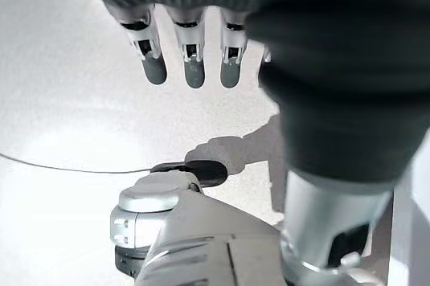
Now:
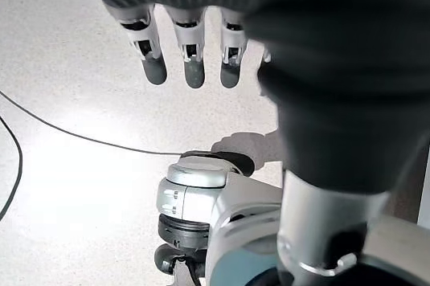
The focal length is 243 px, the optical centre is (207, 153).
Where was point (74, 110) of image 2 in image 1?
[34, 137]
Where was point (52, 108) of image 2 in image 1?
[11, 138]
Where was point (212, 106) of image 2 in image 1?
[177, 116]
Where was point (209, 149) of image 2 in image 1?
[183, 159]
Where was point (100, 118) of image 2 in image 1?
[63, 142]
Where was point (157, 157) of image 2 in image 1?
[127, 175]
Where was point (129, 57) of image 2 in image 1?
[85, 76]
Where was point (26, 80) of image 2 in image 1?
out of view
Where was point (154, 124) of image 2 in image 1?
[120, 141]
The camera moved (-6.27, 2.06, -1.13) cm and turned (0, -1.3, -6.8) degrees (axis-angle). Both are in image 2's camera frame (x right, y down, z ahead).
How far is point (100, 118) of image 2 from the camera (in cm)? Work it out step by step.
Match in image 1: (63, 142)
Lens distortion: small
With the camera's turn undone = (63, 142) rotated by (0, 1.3, 6.8) degrees = (73, 126)
Disparity in x = 73 - 100 = -27 px
Pixels from centre = 73 - 207 = -134 px
Depth = (focal length * move right - pixels from centre * move ahead) / disparity = (243 * (-6.27) - (-134) * (-1.13)) / (-27) = (-1523.61 - 151.42) / (-27) = -1675.03 / (-27) = 62.0 cm
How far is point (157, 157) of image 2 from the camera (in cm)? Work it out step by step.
Match in image 1: (127, 175)
Lens distortion: small
With the camera's turn undone = (127, 175) rotated by (0, 1.3, 6.8) degrees = (131, 166)
Disparity in x = 131 - 157 = -26 px
Pixels from centre = 131 - 207 = -76 px
Depth = (focal length * move right - pixels from centre * move ahead) / disparity = (243 * (-6.27) - (-76) * (-1.13)) / (-26) = (-1523.61 - 85.88) / (-26) = -1609.49 / (-26) = 61.9 cm
